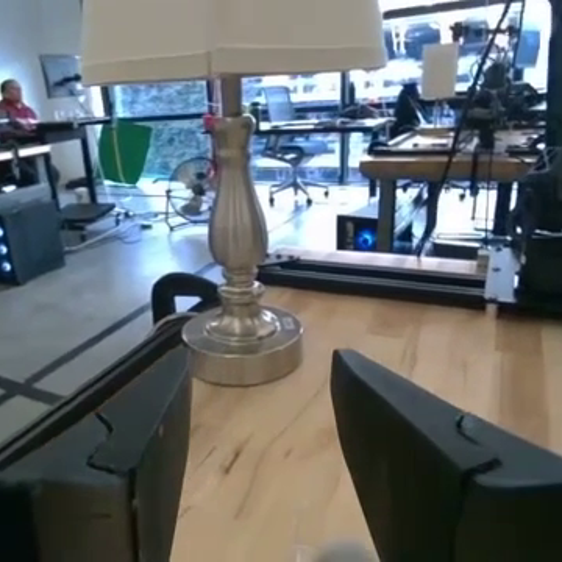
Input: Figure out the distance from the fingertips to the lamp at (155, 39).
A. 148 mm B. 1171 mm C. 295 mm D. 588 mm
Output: C.
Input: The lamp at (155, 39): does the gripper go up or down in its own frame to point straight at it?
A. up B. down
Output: A.
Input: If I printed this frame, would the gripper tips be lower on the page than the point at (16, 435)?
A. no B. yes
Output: A.
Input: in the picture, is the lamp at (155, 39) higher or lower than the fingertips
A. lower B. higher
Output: B.
